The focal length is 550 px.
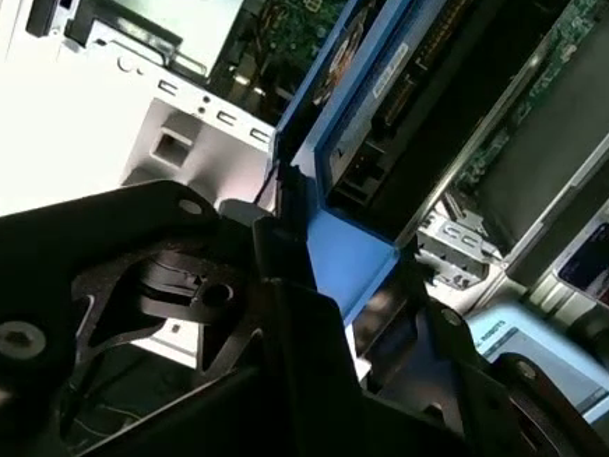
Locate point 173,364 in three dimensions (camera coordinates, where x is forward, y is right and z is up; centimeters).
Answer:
(166.7, -39.9, -41.4)

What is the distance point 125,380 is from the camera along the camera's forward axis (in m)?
1.696

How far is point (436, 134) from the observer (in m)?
0.134

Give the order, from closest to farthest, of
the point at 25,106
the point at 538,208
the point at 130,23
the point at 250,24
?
the point at 130,23 < the point at 538,208 < the point at 250,24 < the point at 25,106

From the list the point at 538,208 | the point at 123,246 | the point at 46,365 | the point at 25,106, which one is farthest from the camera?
the point at 25,106

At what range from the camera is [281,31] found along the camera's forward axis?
0.458 metres

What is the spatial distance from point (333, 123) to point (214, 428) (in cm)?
10.2

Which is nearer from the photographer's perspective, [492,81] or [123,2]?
[492,81]

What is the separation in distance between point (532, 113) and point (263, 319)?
45.7cm

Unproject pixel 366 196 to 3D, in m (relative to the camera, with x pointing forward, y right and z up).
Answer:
(0.141, 0.016, 0.008)

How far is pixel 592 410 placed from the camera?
62.2cm

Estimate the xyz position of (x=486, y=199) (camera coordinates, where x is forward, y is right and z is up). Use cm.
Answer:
(47.8, 15.7, 2.5)

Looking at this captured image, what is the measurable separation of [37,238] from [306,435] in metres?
0.049

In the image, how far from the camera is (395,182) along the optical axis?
139 mm

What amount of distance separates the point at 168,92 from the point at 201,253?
24.6 centimetres

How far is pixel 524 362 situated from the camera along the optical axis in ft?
0.398

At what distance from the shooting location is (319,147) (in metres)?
0.158

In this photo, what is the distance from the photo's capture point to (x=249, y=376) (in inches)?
3.22

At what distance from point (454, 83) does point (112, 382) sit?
1.688 m

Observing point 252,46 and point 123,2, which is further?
point 252,46

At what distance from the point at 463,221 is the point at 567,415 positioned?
0.287 meters

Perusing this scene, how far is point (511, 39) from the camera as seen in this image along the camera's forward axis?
0.124 meters

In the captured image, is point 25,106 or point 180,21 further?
point 25,106
